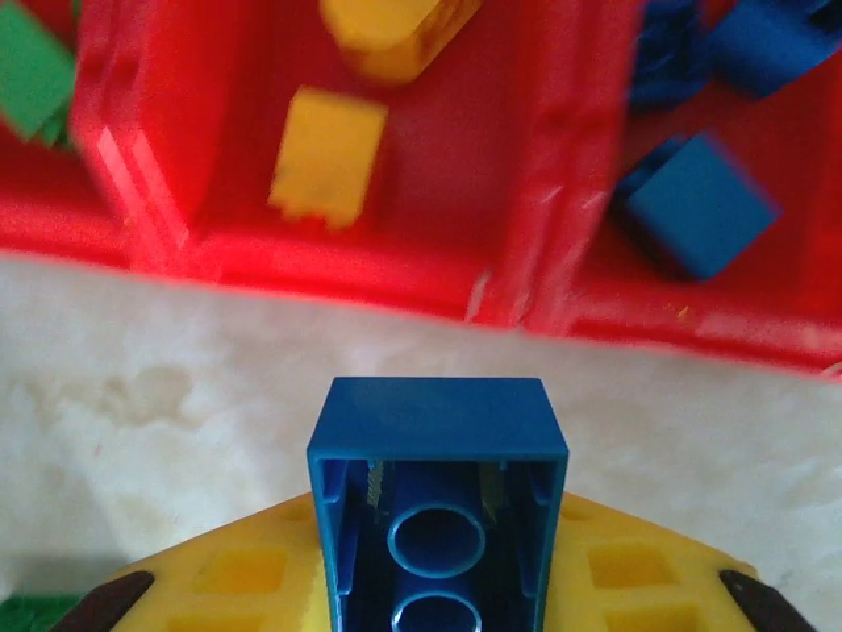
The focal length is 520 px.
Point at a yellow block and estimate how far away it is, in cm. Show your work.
Pixel: (332, 141)
Edge pixels: (281, 149), (374, 170)
Apparent size = √((374 − 281)² + (170 − 149)²) = 95 px
Actual size ≈ 3.3 cm
Depth = focal length × actual size / apparent size = 520 × 3.3 / 95 = 18.1 cm
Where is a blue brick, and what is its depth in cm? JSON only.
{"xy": [437, 473], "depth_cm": 7.6}
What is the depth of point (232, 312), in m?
0.216
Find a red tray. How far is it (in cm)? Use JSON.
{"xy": [495, 256], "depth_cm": 16.1}
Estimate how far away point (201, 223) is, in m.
0.170
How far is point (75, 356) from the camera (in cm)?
22.2
